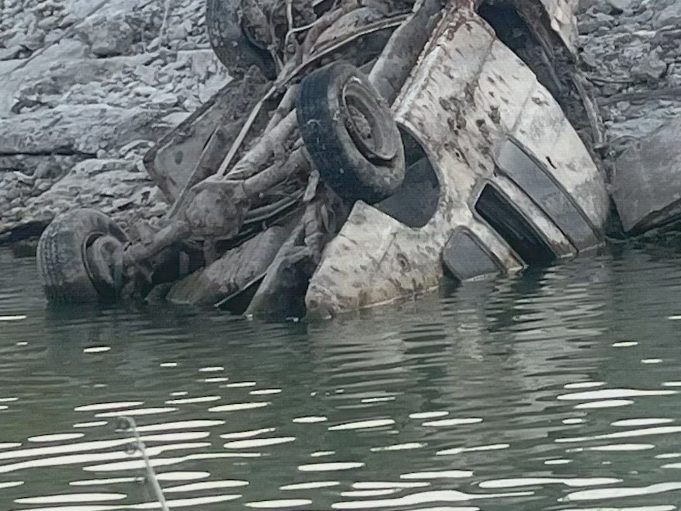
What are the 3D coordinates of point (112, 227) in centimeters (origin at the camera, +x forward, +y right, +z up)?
(1484, -155, 19)

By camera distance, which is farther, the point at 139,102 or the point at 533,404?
the point at 139,102

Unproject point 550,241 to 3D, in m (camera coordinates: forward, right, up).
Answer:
(15.12, 1.47, 0.10)

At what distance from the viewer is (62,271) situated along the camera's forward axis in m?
14.4

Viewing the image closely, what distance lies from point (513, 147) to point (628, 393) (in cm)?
529

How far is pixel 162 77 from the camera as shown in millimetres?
21596

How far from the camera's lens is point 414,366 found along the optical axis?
11.2 meters

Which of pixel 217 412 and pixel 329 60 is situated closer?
pixel 217 412

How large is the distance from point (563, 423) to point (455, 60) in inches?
240

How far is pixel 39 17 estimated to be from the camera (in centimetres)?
2430

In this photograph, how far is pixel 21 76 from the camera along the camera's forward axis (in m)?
22.6

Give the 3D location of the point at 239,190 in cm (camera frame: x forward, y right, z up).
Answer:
(1428, -66, 43)

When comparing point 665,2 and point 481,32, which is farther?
point 665,2

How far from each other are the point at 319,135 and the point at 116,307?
215cm

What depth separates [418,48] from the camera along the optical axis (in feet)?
50.9

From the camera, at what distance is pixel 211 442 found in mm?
9437

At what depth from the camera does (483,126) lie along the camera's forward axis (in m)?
14.8

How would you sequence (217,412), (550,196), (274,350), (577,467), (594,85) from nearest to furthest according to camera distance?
(577,467)
(217,412)
(274,350)
(550,196)
(594,85)

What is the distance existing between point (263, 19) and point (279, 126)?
266 cm

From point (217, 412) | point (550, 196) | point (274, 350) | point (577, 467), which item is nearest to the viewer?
point (577, 467)

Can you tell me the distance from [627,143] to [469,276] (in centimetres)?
333

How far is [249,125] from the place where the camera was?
15.5 m

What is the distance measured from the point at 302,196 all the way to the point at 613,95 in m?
4.73
